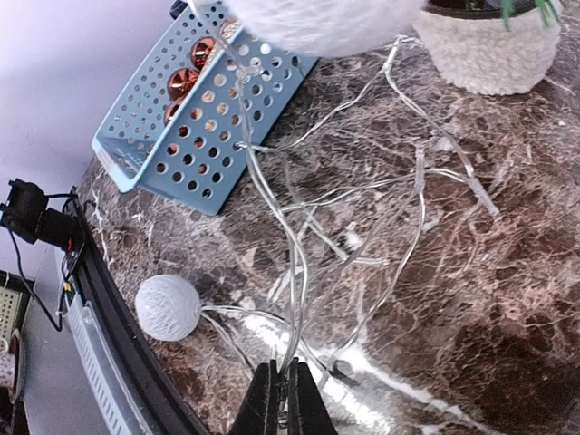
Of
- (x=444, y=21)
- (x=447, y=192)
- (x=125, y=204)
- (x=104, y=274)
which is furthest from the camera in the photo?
(x=125, y=204)

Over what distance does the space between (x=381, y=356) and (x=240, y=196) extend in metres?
0.163

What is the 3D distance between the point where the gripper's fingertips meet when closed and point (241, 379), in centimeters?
11.1

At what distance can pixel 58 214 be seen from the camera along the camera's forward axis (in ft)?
1.480

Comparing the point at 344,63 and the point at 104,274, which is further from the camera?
the point at 104,274

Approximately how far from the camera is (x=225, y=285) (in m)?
0.225

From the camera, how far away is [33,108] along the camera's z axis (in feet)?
1.661

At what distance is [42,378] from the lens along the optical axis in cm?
40.9

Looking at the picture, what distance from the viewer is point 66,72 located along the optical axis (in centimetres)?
53.0

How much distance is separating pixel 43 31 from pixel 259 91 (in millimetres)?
636

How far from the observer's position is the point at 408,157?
177 mm

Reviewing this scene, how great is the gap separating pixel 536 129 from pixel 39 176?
83.5cm

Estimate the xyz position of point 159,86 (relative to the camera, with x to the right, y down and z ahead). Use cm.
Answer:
(-15.5, -16.7, 35.0)

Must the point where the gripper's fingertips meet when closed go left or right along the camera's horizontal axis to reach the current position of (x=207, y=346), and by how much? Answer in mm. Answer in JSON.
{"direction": "left", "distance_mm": 56}

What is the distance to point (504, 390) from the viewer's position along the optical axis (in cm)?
10.2

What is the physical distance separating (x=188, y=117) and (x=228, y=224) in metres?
0.091

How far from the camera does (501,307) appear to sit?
11.8 centimetres

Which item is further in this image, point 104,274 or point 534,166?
point 104,274

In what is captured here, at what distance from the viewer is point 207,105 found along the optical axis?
202 millimetres

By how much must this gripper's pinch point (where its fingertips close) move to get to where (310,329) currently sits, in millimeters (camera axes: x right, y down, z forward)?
(16, 13, 80)

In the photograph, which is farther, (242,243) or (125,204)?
(125,204)

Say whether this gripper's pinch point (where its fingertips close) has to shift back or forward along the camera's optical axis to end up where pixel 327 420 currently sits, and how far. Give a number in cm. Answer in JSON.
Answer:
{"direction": "back", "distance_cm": 3.2}

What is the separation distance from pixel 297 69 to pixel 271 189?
10.9 centimetres

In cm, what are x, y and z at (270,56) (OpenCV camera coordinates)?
(-0.9, -12.6, 22.0)

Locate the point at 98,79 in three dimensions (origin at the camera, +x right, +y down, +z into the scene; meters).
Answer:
(-0.428, -0.324, 0.589)

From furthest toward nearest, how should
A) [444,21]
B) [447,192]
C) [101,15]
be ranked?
1. [101,15]
2. [447,192]
3. [444,21]

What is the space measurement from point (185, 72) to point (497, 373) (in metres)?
0.398
